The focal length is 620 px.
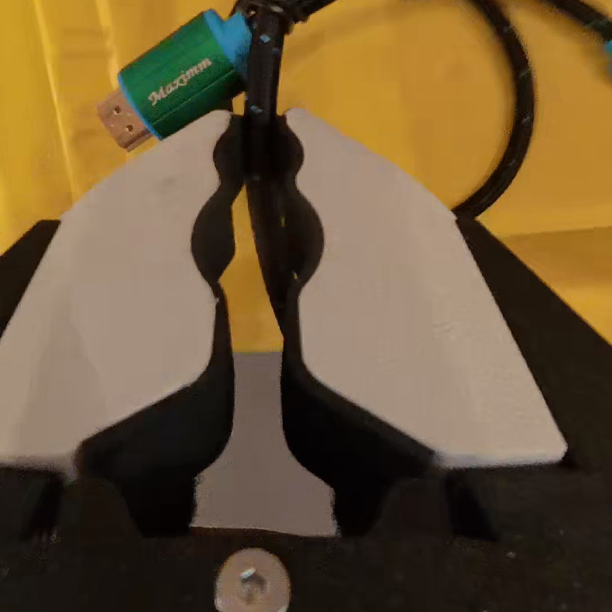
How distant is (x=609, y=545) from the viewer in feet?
0.21

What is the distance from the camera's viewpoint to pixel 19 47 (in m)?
0.15

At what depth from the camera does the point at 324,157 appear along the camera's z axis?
0.11 metres

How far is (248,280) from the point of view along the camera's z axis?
215mm

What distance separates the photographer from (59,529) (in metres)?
0.06

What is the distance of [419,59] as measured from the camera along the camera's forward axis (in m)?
0.20
